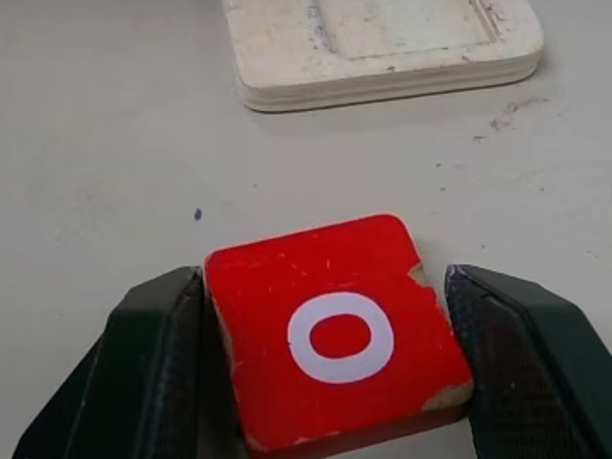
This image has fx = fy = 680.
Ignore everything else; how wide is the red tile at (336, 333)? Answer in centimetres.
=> 3.1 cm
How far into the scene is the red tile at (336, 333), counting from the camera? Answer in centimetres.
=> 9.5 cm
